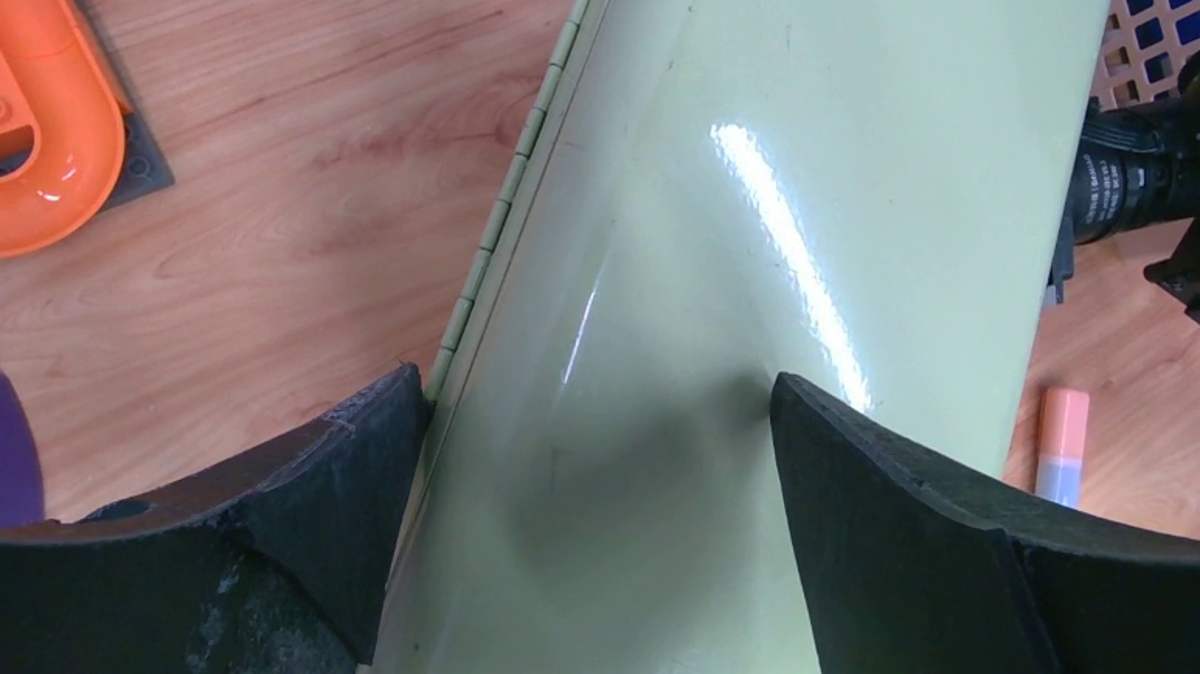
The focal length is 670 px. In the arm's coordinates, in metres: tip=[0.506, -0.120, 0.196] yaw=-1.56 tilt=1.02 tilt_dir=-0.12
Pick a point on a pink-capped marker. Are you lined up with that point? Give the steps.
Pink-capped marker: at (1065, 403)
Where the gripper would land if it went straight down: (598, 386)
Gap right in the picture ≈ 0.314 m
Gap up in the picture ≈ -0.006 m
Picture right, in the arm's axes = (cos(yaw), sin(yaw)) = (cos(-1.56), sin(-1.56)) = (0.011, -1.000)
Picture up, in the arm's axes = (-sin(yaw), cos(yaw)) = (1.000, 0.011)
Move = gap right · picture right + gap up · picture up = 0.314 · (0.011, -1.000) + (-0.006) · (1.000, 0.011) = (-0.003, -0.314) m
Target = tip + move = (0.506, -0.120) + (-0.003, -0.314) = (0.503, -0.434) m
Distance to move = √((-0.003)² + (-0.314)²) = 0.314 m
Lined up (within 0.02 m)? 0.314 ≥ 0.02, so no
